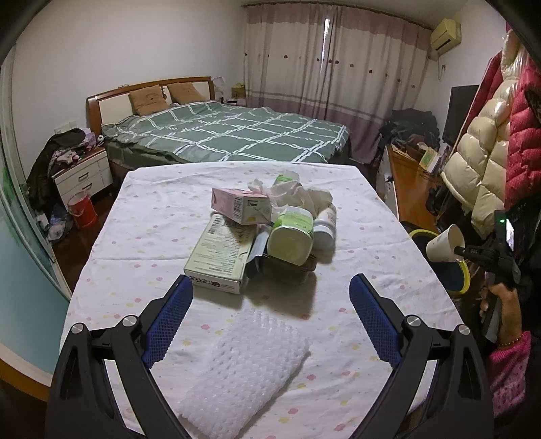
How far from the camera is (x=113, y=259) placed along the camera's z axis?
258 millimetres

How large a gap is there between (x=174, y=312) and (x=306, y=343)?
0.161 m

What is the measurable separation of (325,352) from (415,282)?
0.206 meters

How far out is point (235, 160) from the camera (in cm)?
101.2

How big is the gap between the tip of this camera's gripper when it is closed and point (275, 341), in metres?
0.109

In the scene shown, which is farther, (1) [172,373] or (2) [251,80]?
(2) [251,80]

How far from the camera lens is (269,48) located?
2.431 m

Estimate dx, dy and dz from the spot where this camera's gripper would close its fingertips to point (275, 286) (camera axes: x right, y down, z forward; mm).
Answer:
(10, 48, 133)

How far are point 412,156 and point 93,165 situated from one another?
295.0cm

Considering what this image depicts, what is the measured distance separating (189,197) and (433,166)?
1.832 metres

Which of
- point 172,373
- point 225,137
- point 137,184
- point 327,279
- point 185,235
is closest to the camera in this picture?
point 172,373

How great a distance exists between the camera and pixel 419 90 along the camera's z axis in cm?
190.8

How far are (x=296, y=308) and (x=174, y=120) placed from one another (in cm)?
211.9

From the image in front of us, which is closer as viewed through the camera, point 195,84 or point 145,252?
point 145,252

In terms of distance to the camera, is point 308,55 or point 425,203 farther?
point 308,55

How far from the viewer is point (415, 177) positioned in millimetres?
1191

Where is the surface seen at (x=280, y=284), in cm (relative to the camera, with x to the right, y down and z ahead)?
(1.6, 8.2, 26.6)

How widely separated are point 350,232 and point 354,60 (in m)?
3.058

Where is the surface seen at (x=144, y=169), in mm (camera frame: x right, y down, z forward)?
(-318, -137, 455)

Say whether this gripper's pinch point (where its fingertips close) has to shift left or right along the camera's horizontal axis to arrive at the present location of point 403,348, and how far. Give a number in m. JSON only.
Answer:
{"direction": "right", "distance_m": 0.050}

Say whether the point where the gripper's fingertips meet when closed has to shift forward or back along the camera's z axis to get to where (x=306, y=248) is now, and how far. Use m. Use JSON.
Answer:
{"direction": "forward", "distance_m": 0.100}

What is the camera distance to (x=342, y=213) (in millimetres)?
409

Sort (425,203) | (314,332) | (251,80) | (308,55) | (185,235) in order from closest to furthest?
(314,332) < (185,235) < (425,203) < (308,55) < (251,80)

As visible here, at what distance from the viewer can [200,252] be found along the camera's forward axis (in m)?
0.255

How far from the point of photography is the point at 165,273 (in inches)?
10.18

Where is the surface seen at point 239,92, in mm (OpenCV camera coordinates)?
(-502, -2251, 3065)

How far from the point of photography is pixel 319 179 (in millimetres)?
502
